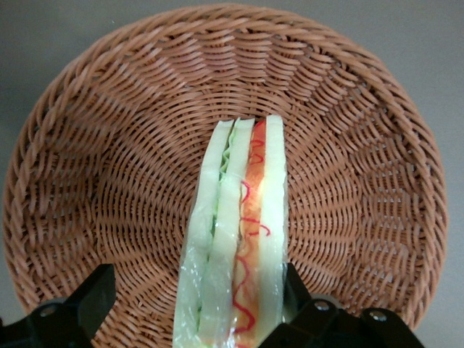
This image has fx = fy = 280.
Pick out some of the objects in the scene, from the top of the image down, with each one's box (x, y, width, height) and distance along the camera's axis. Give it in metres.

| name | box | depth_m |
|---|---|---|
| brown wicker basket | [3, 5, 444, 342] | 0.220 |
| plastic wrapped sandwich | [173, 115, 115, 233] | 0.143 |

